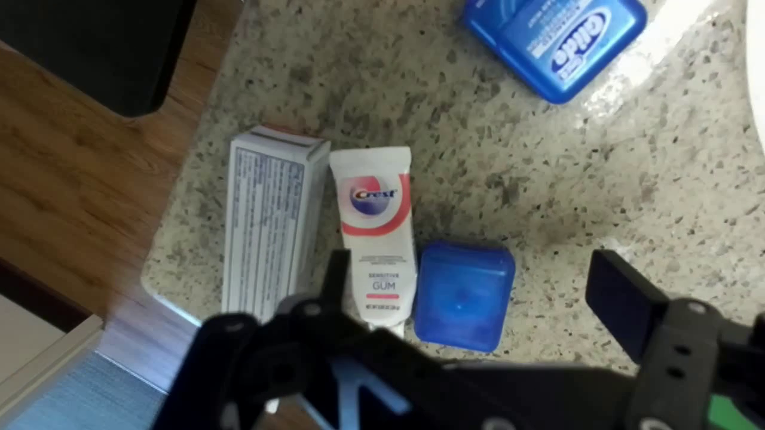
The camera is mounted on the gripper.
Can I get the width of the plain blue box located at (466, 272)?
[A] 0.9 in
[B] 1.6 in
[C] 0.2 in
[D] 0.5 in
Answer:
B
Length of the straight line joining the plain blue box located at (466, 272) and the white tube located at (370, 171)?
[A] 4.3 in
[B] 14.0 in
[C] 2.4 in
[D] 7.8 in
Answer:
C
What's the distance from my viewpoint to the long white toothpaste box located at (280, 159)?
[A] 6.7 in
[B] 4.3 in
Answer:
A
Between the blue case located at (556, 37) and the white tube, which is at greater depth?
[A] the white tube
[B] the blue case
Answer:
A
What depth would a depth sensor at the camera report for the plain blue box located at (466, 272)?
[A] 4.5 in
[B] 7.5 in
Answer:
B
